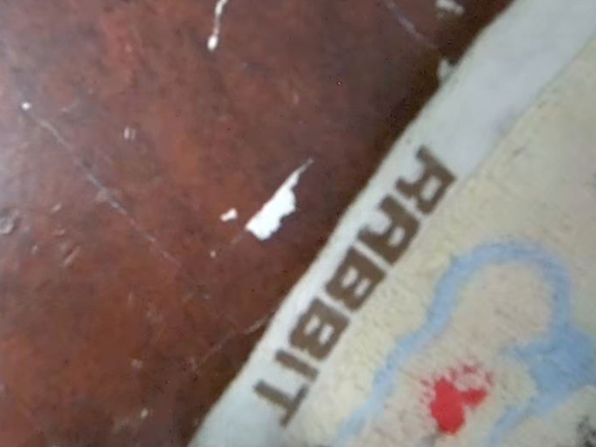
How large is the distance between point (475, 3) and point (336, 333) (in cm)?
5.2

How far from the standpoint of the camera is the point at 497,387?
0.110m

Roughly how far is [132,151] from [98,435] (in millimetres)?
45

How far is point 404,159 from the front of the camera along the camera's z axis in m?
0.092

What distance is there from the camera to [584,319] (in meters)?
0.110

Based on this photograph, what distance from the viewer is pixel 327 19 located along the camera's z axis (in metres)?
0.087

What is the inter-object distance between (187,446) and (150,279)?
2.9cm

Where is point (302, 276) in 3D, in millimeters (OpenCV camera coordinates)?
(0, 8, 99)

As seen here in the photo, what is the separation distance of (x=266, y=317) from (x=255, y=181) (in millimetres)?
22

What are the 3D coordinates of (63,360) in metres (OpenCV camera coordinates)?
(-0.038, 0.020, 0.091)

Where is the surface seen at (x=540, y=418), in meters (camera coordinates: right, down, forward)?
(0.039, 0.030, 0.114)

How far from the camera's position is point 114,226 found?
0.286 ft

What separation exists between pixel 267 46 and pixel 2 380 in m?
0.064

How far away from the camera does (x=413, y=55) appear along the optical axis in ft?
0.306

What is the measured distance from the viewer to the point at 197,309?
9.6 centimetres

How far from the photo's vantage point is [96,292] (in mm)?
90

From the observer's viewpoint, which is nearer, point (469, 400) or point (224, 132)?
point (224, 132)

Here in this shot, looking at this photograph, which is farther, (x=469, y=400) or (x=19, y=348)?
(x=469, y=400)

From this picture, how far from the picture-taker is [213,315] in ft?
0.317

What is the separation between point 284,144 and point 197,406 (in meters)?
0.044
